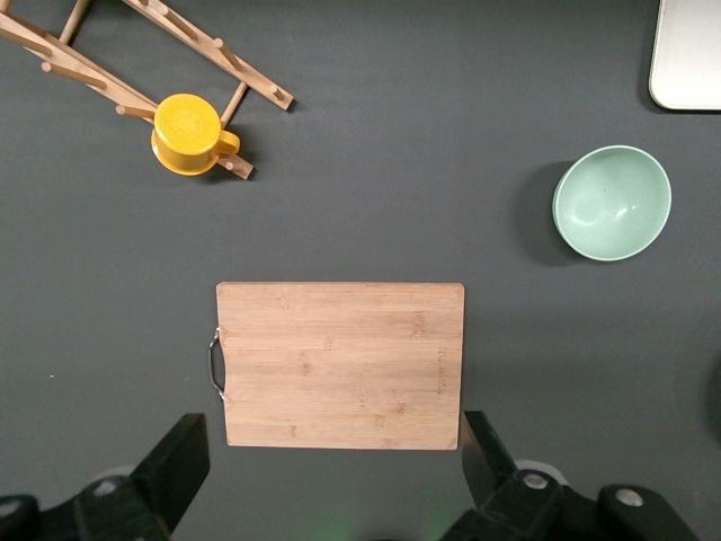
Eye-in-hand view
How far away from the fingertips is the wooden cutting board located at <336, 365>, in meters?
0.440
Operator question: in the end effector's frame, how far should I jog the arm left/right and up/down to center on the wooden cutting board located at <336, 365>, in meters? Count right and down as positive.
-0.028, 0.100
